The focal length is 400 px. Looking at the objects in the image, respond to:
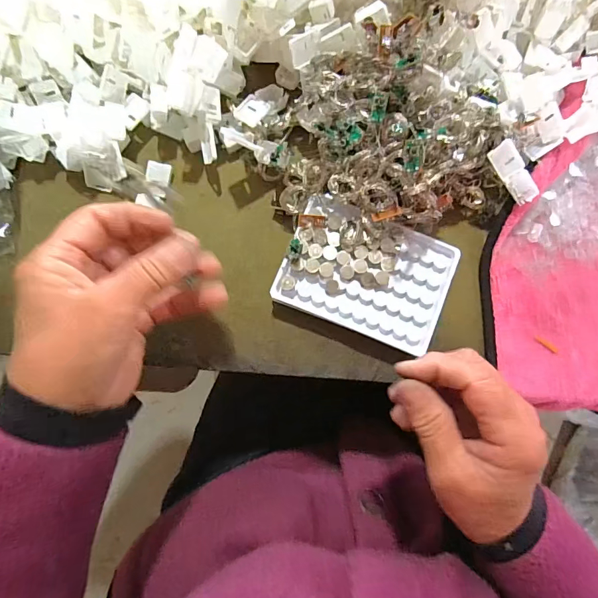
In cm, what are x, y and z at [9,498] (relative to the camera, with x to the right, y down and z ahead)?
(-14.4, 10.1, 21.7)

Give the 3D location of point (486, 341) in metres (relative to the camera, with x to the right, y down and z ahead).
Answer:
(0.159, 0.035, 0.321)

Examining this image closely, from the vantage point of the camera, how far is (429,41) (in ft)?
1.023

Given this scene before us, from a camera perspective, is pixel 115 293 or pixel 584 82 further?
pixel 584 82

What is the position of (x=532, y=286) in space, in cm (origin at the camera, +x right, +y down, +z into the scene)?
(20.2, -1.1, 32.5)

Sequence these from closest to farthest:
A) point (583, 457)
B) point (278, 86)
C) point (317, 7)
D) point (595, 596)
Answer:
point (595, 596)
point (317, 7)
point (278, 86)
point (583, 457)

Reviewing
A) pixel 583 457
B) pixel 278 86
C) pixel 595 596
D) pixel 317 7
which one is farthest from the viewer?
pixel 583 457

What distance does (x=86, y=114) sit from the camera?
1.068 feet

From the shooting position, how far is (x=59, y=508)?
9.12 inches

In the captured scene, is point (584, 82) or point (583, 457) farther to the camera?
point (583, 457)

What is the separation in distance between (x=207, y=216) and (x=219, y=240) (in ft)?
0.075

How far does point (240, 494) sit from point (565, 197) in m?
0.391

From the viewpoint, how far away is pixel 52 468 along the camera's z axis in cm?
22.0

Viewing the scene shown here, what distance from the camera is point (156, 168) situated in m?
0.338

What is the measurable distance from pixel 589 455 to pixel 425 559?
3.161 feet

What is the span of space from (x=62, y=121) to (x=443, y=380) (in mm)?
333

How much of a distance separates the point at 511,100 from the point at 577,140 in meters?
0.063

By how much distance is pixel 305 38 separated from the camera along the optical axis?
1.016 ft

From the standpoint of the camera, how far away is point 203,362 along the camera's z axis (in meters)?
0.322

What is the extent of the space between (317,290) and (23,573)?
0.794ft

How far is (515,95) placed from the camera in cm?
32.4

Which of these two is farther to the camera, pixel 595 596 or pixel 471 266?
pixel 471 266

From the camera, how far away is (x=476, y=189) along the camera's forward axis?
0.330 metres
